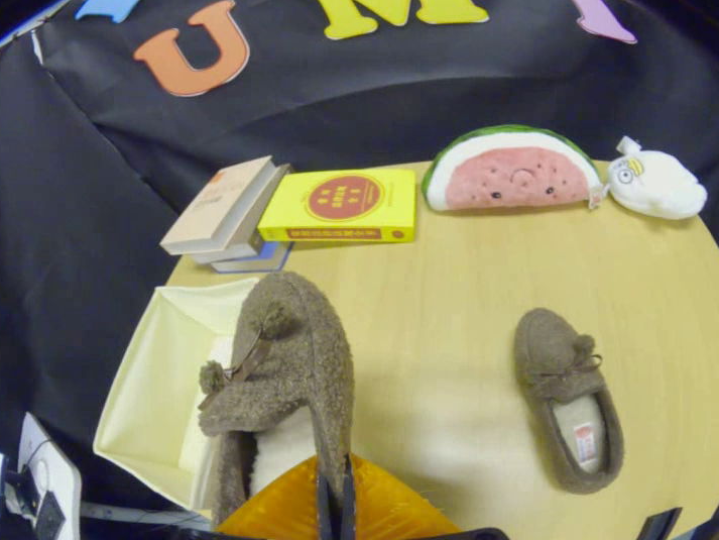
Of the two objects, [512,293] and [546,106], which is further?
[546,106]

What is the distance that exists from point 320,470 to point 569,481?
0.267m

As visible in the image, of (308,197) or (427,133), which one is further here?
(427,133)

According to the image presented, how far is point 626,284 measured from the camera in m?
0.352

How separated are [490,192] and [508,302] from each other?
0.203 metres

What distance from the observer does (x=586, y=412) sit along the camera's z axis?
240mm

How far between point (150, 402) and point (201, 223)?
15.03 inches

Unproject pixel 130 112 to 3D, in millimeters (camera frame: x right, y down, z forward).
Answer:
(-676, -590, 681)

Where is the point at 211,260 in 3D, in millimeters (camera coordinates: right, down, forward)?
(-288, -27, 591)

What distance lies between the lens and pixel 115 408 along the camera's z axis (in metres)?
0.285

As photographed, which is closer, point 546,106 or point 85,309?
point 546,106

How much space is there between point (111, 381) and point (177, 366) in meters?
0.719

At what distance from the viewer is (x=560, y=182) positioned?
1.408 ft

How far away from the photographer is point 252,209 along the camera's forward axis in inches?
23.29

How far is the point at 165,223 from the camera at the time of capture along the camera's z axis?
970mm

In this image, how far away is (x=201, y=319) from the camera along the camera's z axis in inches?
17.02

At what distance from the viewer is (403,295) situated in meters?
0.468
